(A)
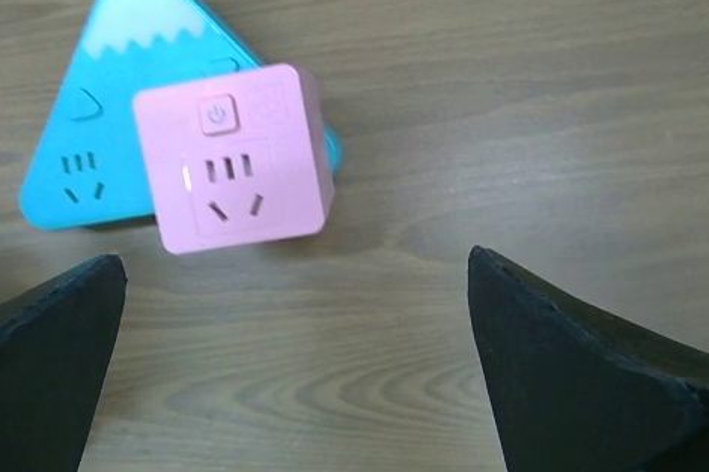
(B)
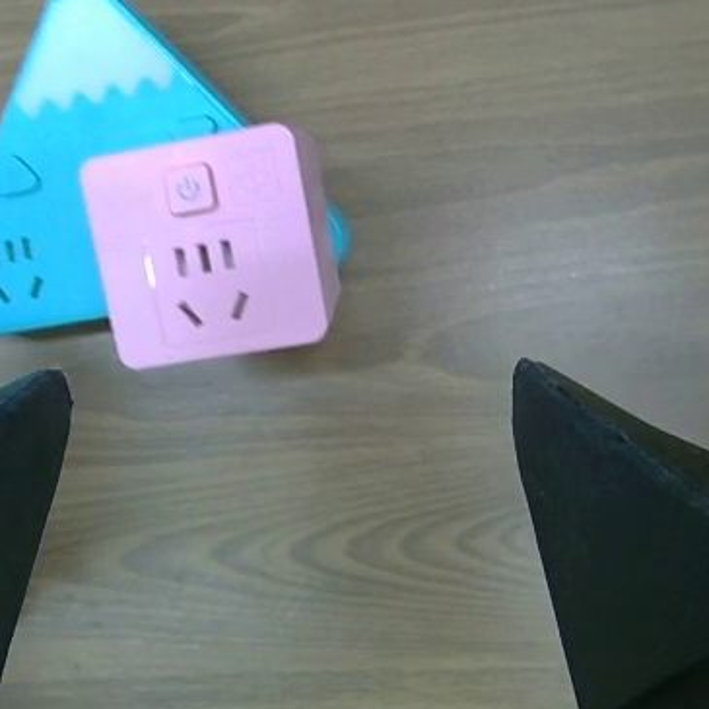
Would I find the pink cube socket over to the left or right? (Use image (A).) left
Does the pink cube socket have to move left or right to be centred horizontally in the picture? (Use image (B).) right
